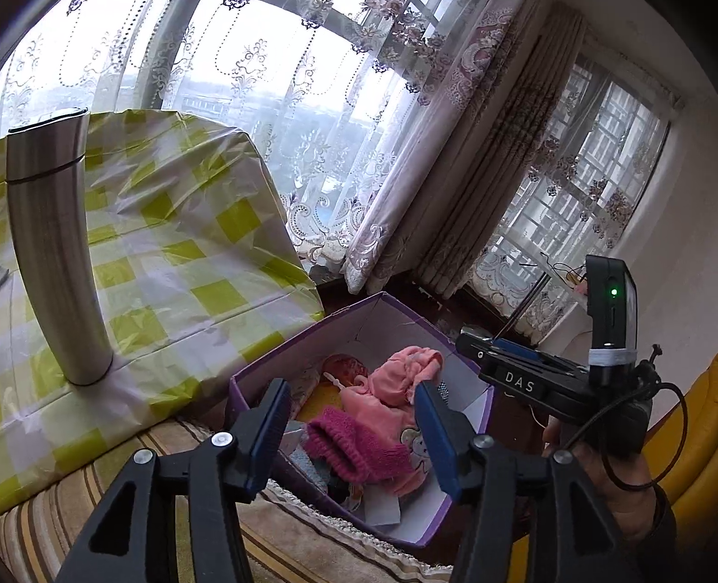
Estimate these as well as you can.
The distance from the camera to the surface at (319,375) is 0.374 m.
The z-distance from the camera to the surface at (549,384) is 0.131 m.
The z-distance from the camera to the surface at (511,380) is 0.152 m.
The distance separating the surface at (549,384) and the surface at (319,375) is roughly 0.299 m.
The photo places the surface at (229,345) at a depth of 0.273 m.
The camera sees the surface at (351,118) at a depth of 0.894 m.
